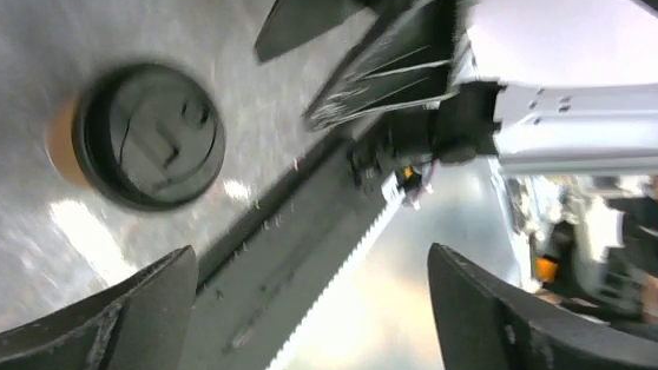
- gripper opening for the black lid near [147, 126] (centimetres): 8.2
